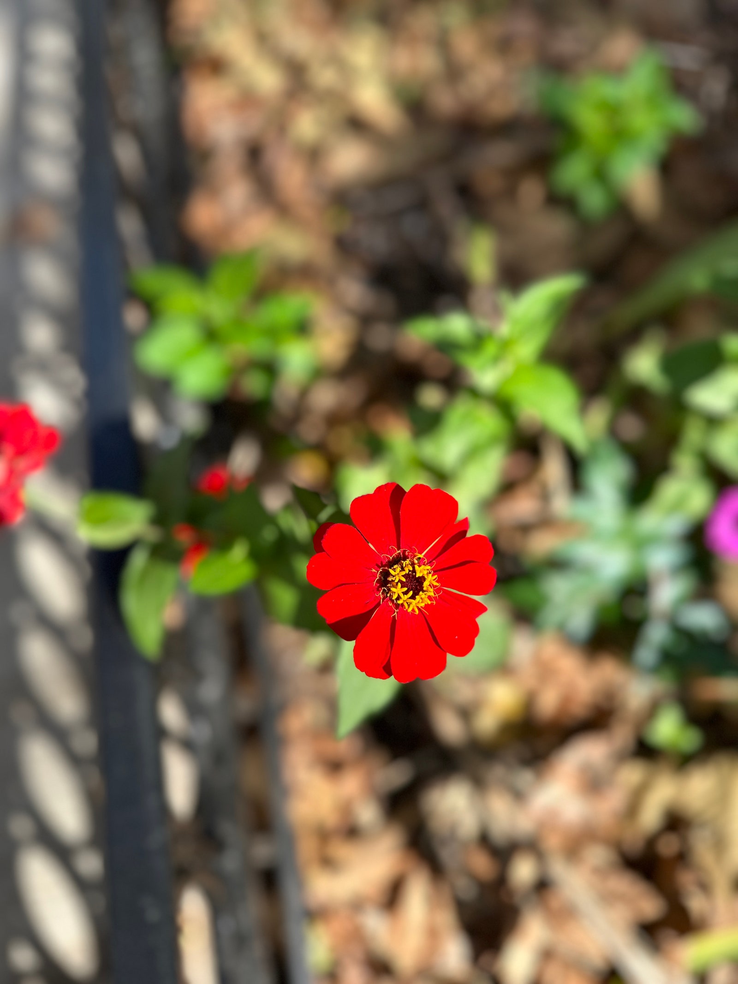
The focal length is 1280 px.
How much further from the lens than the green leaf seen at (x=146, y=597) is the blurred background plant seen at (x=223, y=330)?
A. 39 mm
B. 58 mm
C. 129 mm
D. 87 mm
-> C
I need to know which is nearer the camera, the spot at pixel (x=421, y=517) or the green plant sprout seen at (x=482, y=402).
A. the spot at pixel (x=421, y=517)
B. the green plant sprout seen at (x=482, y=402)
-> A
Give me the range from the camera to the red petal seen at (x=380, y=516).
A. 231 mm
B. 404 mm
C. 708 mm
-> B
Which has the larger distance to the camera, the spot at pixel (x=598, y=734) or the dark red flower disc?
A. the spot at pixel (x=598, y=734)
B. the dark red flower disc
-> A
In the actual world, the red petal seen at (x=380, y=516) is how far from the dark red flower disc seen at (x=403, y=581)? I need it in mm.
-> 24 mm
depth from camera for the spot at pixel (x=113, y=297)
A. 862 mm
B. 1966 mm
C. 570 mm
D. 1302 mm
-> C
